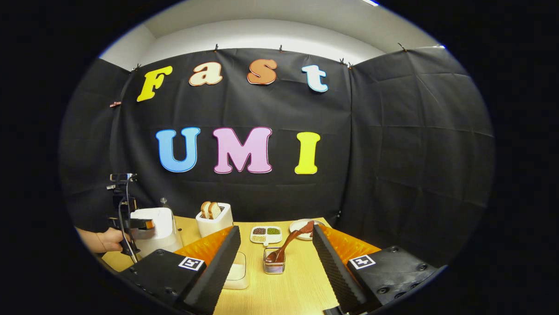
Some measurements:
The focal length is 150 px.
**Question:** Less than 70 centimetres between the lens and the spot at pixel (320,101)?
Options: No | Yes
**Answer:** No

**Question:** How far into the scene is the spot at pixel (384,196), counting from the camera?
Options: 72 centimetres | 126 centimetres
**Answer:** 72 centimetres

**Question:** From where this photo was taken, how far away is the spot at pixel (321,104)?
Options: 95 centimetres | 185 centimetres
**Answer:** 95 centimetres

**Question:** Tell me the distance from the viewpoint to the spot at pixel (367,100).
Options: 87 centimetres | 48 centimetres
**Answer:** 87 centimetres

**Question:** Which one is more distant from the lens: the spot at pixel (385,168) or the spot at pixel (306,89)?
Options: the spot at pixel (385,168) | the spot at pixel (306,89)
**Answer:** the spot at pixel (306,89)

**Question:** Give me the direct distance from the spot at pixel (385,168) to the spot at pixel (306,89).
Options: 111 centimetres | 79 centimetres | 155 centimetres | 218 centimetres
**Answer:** 79 centimetres

